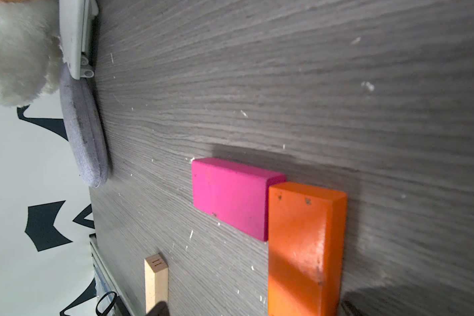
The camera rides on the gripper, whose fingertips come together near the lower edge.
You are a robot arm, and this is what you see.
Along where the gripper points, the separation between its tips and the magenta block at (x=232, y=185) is 1.4 inches.
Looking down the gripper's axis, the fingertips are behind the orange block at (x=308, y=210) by 0.3 inches.
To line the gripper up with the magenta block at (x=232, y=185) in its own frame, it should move 0.5 inches left and 1.5 inches up.
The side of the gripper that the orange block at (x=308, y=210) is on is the right.
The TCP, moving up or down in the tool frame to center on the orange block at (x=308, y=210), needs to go 1.7 inches up.
